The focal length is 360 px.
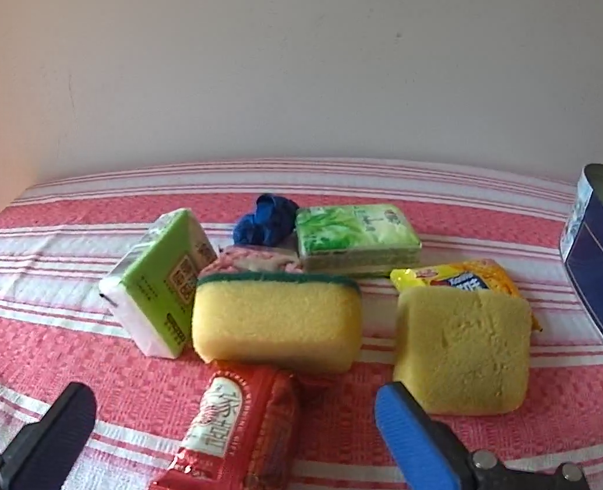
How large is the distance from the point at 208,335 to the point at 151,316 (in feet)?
0.133

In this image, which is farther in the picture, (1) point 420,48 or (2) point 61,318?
(1) point 420,48

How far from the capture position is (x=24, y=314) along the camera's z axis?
183 millimetres

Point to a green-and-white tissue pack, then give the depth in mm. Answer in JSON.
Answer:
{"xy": [158, 284], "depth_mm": 153}

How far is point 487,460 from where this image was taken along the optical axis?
0.219 ft

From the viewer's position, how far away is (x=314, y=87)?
33.6 centimetres

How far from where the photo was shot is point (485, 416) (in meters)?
0.139

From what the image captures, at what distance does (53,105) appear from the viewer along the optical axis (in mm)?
329

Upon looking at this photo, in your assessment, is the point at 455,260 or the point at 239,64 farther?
the point at 239,64

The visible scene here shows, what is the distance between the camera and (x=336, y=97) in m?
0.342

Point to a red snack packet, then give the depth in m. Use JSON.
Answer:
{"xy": [240, 441], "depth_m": 0.104}

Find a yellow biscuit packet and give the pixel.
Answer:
(458, 281)

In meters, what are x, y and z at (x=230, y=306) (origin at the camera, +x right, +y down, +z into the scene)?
(-0.026, 0.022, 0.126)

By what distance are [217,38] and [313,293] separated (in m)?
0.296

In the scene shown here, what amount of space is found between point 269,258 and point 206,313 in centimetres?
4.7

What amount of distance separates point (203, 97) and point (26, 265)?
23.9cm

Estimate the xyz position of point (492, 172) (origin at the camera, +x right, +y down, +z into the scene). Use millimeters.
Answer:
(223, -88, 364)

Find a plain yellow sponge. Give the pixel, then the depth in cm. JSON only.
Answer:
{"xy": [464, 351], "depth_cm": 13.5}

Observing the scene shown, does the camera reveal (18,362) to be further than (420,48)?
No

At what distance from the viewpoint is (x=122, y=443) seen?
0.402ft

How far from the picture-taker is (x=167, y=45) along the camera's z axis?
0.305 meters
